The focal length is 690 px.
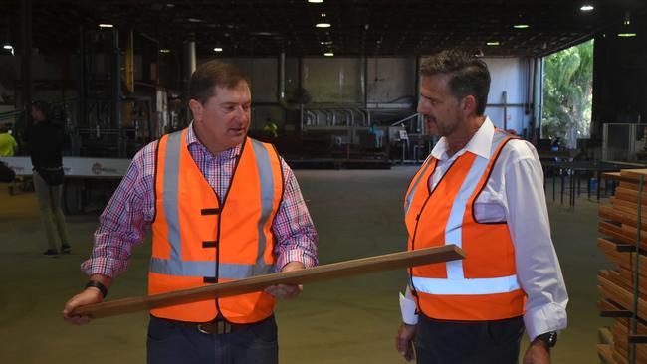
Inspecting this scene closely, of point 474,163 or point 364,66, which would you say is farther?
point 364,66

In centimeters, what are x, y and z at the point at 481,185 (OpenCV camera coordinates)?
(55, 1, 241)

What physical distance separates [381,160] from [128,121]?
1092cm

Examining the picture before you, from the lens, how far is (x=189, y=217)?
2.52 m

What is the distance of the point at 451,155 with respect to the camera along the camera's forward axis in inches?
104

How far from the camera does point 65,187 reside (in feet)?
45.4

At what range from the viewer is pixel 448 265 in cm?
246

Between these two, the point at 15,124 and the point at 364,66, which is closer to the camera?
the point at 15,124

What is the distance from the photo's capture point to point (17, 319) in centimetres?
643

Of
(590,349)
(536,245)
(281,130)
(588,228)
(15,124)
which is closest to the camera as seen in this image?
(536,245)

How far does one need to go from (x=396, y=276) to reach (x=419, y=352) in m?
5.70

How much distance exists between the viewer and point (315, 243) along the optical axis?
2.78 metres

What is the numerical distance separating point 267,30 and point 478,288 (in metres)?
27.6

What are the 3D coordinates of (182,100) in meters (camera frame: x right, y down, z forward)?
(-5.60, -3.23, 27.44)

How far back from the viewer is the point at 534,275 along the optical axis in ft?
7.66

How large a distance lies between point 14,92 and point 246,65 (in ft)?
37.3

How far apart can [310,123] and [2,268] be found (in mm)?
27565

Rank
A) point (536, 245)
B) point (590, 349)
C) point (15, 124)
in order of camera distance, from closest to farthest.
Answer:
point (536, 245) < point (590, 349) < point (15, 124)

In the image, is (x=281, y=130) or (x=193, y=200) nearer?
(x=193, y=200)

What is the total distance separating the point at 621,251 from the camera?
12.8 feet

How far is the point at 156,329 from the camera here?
8.43 ft

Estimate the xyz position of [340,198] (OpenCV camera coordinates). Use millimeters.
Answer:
(427, 402, 16906)

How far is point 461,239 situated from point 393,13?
23.7 m
